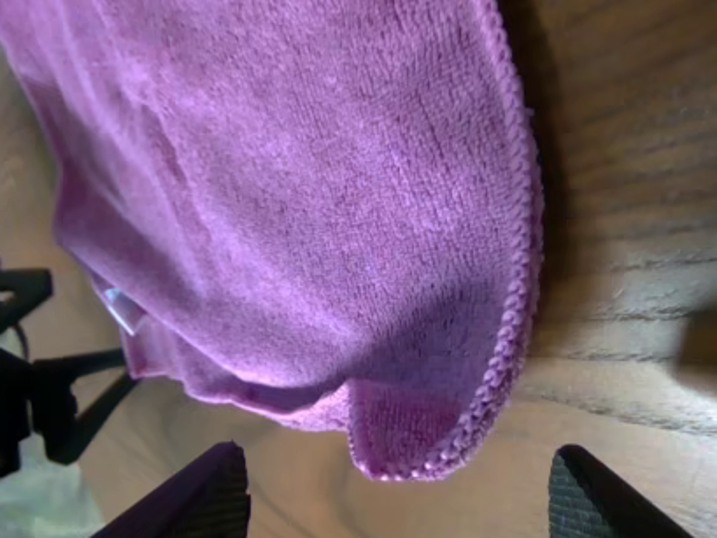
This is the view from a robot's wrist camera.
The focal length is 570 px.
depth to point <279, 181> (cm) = 17.2
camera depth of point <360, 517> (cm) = 21.4
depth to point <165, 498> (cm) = 7.2
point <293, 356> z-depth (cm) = 19.5
